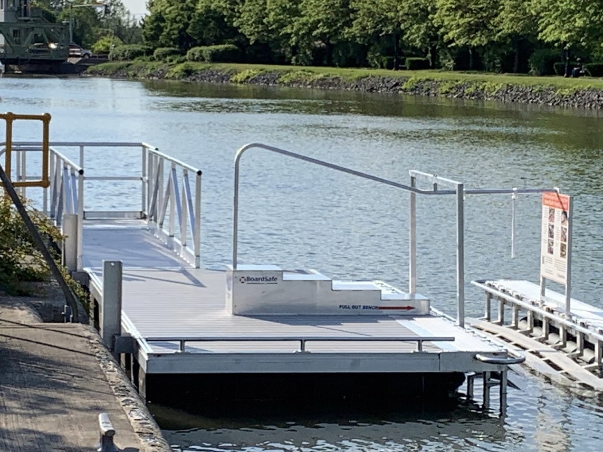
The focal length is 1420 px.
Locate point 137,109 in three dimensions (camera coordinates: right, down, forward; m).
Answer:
(-7.84, -5.56, 68.17)

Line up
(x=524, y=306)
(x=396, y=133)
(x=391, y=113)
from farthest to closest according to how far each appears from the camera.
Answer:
1. (x=391, y=113)
2. (x=396, y=133)
3. (x=524, y=306)

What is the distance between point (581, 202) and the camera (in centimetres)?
2931

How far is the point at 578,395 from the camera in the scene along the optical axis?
504 inches

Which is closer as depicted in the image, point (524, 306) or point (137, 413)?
point (137, 413)

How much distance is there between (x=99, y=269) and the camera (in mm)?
14604

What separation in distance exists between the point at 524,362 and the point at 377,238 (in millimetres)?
9516

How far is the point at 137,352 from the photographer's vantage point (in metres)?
11.6

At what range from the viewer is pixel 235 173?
13.1 metres

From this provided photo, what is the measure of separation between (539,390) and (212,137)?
121 feet

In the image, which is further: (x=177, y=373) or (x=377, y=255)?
(x=377, y=255)

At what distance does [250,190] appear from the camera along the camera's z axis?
31079 millimetres

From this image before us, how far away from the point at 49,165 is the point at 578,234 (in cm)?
900

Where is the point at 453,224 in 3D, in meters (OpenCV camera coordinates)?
(2.68, -0.03, 25.02)

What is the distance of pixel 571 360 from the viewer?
13727mm

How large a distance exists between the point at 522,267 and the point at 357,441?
964 centimetres

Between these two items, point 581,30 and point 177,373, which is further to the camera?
point 581,30

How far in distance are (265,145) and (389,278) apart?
6429 mm

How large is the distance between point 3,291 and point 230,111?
56386mm

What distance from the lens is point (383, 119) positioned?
61.2 meters

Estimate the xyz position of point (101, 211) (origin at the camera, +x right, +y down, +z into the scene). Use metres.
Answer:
(-2.71, -0.19, 19.25)

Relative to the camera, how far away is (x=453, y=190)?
13.3 m

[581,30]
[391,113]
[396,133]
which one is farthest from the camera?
[581,30]
